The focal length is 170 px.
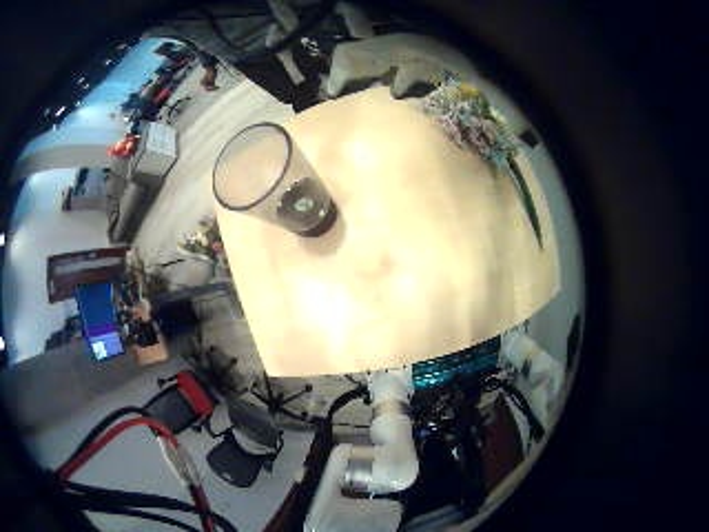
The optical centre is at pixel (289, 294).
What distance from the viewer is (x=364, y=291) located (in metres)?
0.37

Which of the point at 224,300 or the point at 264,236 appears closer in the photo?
the point at 264,236

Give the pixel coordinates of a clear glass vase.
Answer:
[266, 178]

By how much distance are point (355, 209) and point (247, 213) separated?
0.27 metres

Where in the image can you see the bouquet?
(477, 116)

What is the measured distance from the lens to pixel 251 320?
1.740 ft

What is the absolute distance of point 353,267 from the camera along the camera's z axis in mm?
369

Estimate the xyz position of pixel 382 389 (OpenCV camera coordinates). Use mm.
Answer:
(244, 246, 361)

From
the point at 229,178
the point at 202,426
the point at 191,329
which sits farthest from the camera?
the point at 191,329

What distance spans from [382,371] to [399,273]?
0.940 feet

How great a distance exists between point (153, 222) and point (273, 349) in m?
2.77

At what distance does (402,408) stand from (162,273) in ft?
9.17

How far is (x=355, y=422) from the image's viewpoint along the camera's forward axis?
124.9 cm

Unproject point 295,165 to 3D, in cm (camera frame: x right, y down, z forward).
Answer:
(0.8, -13.8, 14.8)

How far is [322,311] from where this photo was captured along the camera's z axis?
0.42 m

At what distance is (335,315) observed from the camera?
41.0cm

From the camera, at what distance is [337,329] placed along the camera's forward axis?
414mm

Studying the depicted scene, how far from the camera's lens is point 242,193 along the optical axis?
233 mm
